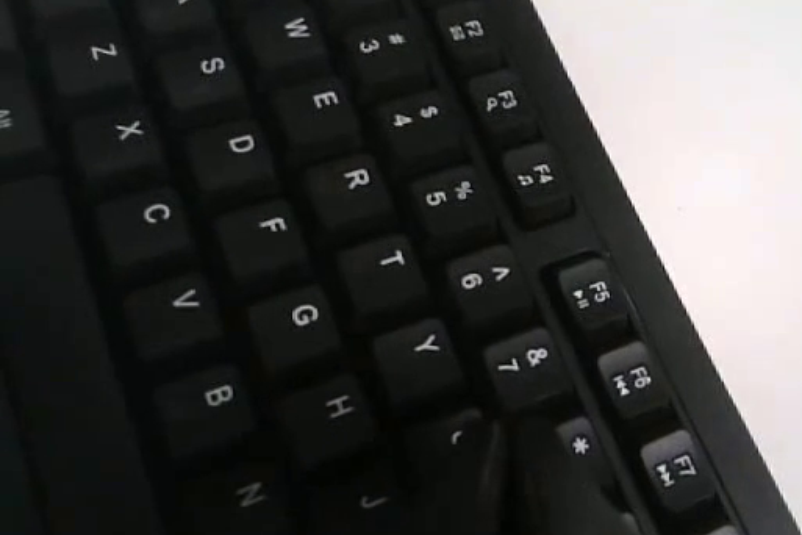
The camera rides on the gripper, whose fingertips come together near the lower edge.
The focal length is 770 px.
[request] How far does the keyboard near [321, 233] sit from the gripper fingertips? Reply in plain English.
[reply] The keyboard near [321, 233] is located 6.7cm from the end effector's fingertips.
